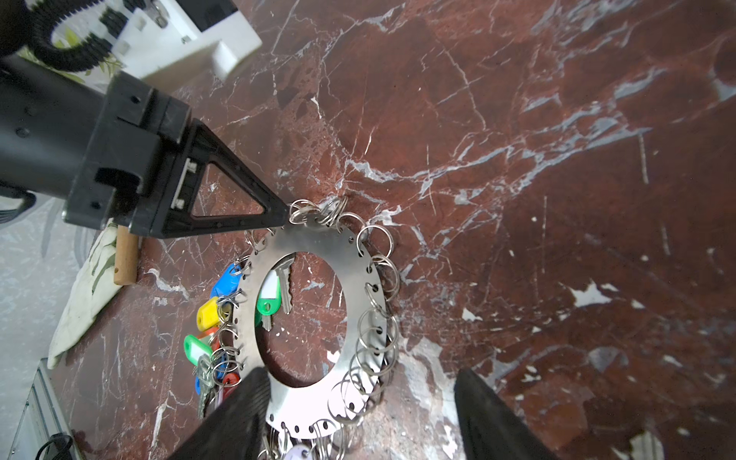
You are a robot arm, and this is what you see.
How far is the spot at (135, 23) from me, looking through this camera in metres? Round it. Approx. 0.13 metres
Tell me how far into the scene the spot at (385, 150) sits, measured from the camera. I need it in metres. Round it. Approx. 0.18 metres
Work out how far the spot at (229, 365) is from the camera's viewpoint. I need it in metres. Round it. Approx. 0.21 metres
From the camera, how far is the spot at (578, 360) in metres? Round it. Approx. 0.11 metres
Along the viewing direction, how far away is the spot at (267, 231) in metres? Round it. Approx. 0.23 metres
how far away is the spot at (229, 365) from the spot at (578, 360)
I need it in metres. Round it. Approx. 0.23 metres
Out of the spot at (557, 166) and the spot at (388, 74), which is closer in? The spot at (557, 166)
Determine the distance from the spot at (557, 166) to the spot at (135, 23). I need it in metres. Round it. Approx. 0.22 metres
